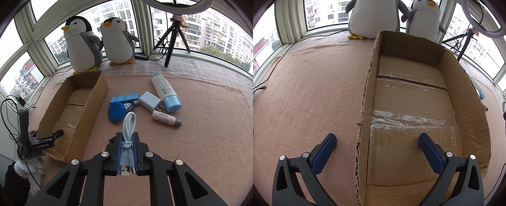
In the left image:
how far away is the pink felt worktop at (205, 126) from the camera in this shot
(in millimeters)
~179 millimeters

Are the camera and the spot at pixel (147, 64) separated by more than 300 millimeters?
yes

Distance between the pink felt worktop at (205, 126) and the spot at pixel (113, 82) please
(in millimeters)
~313 millimeters

Which one is less deep in the scene, the spot at pixel (113, 82) or the spot at pixel (95, 181)?
the spot at pixel (95, 181)

Compute the norm of the vector from the spot at pixel (95, 181) to the spot at pixel (175, 49). (in millimeters)
~534 millimeters

Which is at a greater distance from the camera, the spot at pixel (202, 77) or the spot at pixel (47, 140)?
the spot at pixel (202, 77)

Work out how far the spot at pixel (175, 49) is from the camera's viewpoint. (in millimeters)
~365 millimeters

